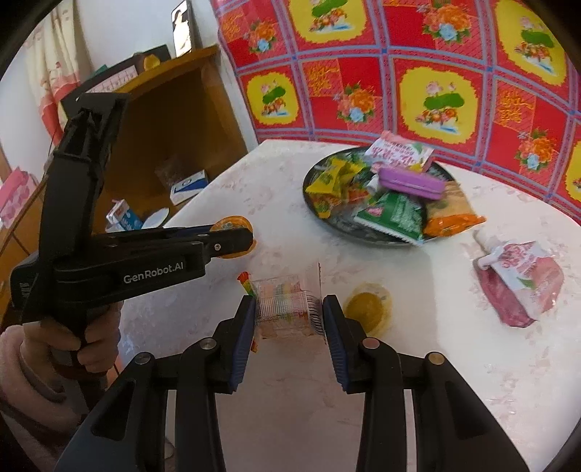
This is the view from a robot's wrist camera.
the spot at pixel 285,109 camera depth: 365 millimeters
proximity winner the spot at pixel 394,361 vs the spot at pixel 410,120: The spot at pixel 394,361
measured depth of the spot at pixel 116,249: 85 millimeters
